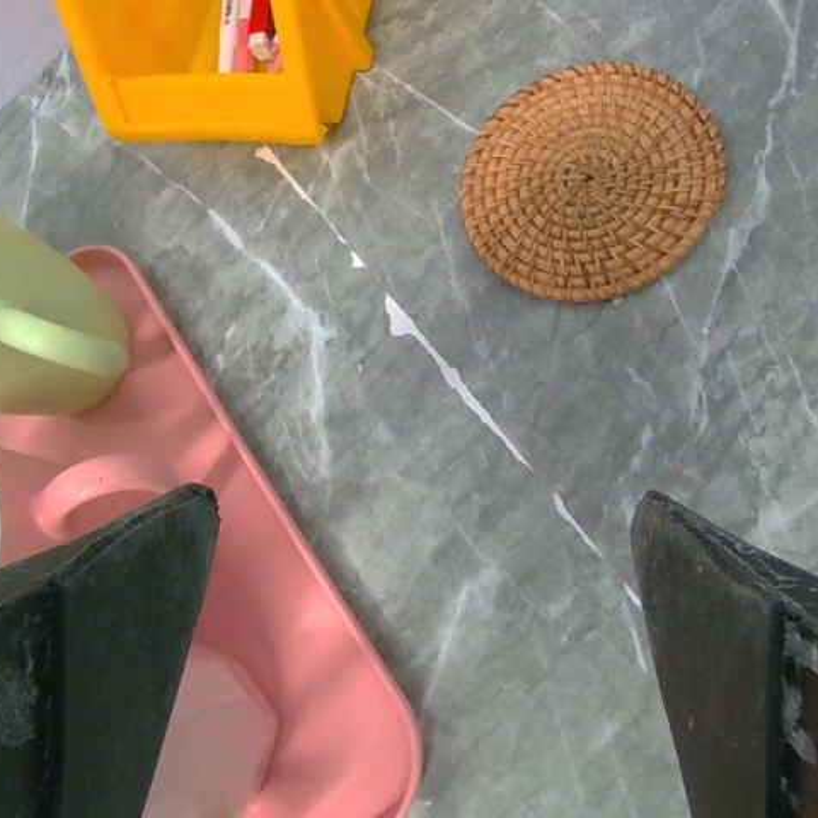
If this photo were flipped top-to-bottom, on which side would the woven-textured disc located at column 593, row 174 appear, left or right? right
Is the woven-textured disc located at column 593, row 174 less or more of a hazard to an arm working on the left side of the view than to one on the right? less
